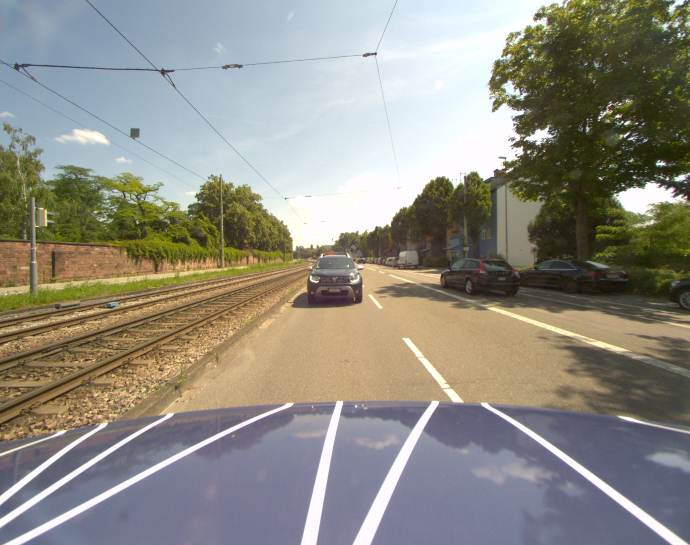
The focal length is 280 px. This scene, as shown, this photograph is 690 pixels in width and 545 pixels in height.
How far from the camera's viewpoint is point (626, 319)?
24.5ft

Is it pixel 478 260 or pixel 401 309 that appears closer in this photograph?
pixel 401 309

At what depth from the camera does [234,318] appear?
790 centimetres

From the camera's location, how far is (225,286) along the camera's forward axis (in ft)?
49.9

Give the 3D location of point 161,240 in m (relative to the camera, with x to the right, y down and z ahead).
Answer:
(-16.10, -2.82, 24.31)

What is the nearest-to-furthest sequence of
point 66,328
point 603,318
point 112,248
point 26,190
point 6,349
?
point 6,349 < point 66,328 < point 603,318 < point 112,248 < point 26,190

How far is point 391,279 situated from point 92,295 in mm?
15652

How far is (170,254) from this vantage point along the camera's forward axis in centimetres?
2315

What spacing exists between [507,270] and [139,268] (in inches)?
900

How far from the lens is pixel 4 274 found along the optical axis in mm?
11876

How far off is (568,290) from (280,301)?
12.1 metres

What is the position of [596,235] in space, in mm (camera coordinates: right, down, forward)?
(16713, -2464, 18978)

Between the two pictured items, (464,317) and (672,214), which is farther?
(672,214)

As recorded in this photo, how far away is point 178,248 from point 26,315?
18341mm

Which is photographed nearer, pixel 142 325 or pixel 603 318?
pixel 142 325

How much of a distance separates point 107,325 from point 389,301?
8.18 metres

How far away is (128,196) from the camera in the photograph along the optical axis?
38.4m

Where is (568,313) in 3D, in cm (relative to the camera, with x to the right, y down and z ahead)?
(620, 112, 801)

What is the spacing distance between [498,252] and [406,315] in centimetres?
2911

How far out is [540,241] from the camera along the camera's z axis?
22.5 meters

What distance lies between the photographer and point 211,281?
18531 millimetres

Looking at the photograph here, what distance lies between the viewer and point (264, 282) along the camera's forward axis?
1958 centimetres

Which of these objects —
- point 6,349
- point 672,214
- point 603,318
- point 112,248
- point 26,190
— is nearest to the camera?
point 6,349
